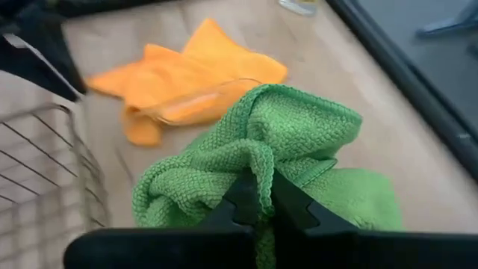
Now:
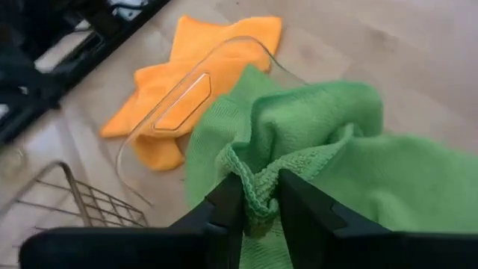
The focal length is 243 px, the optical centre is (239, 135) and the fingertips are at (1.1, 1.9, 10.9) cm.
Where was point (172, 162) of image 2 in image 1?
[151, 141]
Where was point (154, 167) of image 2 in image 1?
[132, 138]
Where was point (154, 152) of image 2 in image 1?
[139, 126]
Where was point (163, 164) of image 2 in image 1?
[142, 139]
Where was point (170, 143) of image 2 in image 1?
[156, 125]
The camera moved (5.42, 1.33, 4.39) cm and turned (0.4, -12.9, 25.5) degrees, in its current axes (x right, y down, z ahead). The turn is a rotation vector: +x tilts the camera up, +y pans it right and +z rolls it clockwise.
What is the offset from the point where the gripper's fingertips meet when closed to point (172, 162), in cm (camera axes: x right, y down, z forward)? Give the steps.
In image 1: (151, 141)
Lens distortion: small
Without the rotation = (151, 141) rotated by (-0.4, 12.9, -25.5) degrees = (218, 166)
Shift in x = 218 - 172 = 46 px
Pixels from centre = 218 - 239 = -21 px
Depth = (focal length * move right - pixels from centre * move ahead) / shift = (243 * 5.42 - (-21) * 4.39) / 46 = (1317.06 - (-92.19)) / 46 = 1409.25 / 46 = 30.6 cm
Right of the camera = (x - centre x) * depth / focal length = (172 - 239) * 30.6 / 243 = -8.4 cm
Down from the camera = (y - centre y) * depth / focal length = (162 - 135) * 30.6 / 243 = 3.4 cm
Offset = (right, down, depth) - fingertips = (-8.4, 3.4, 30.6) - (1.1, 1.9, 10.9) = (-9.5, 1.5, 19.7) cm
Between the fingers? no
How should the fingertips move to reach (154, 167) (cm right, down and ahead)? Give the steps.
In image 1: (132, 138)
Lens distortion: small
Without the rotation = (132, 138) rotated by (-0.4, 12.9, -25.5) degrees = (202, 171)
Shift in x = 202 - 154 = 48 px
Pixels from centre = 202 - 239 = -37 px
Depth = (focal length * move right - pixels from centre * move ahead) / shift = (243 * 5.42 - (-37) * 4.39) / 48 = (1317.06 - (-162.43)) / 48 = 1479.49 / 48 = 30.8 cm
Right of the camera = (x - centre x) * depth / focal length = (154 - 239) * 30.8 / 243 = -10.8 cm
Down from the camera = (y - centre y) * depth / focal length = (167 - 135) * 30.8 / 243 = 4.1 cm
Offset = (right, down, depth) - fingertips = (-10.8, 4.1, 30.8) - (1.1, 1.9, 10.9) = (-11.9, 2.2, 19.9) cm
Between the fingers? no
